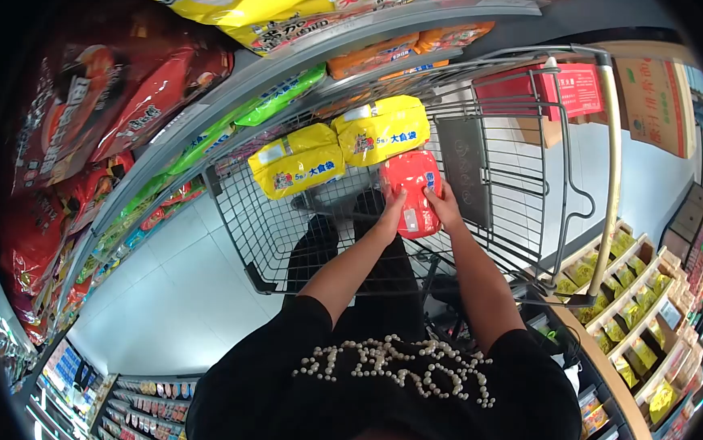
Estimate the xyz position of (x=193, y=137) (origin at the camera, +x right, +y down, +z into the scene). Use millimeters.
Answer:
(-246, -133, 315)

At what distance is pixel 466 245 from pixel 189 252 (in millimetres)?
1664

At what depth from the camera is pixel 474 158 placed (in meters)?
0.49

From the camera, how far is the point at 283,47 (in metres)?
0.22

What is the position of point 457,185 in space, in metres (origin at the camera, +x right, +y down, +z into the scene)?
(0.271, -0.092, 0.590)

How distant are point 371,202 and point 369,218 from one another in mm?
59

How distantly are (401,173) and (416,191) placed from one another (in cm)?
6.6

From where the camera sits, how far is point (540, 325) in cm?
114.9

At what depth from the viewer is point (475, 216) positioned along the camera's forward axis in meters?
0.57

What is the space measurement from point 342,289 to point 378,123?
1.278 feet

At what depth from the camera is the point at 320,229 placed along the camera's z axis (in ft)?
2.72

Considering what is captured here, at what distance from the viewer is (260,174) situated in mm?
557

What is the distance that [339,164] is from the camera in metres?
0.60

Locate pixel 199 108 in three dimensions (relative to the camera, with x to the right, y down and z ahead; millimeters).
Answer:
(-203, -153, 262)

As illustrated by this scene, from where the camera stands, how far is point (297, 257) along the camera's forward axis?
767 mm

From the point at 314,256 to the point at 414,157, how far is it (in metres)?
0.41

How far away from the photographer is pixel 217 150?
590 mm

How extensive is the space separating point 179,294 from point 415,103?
2102mm
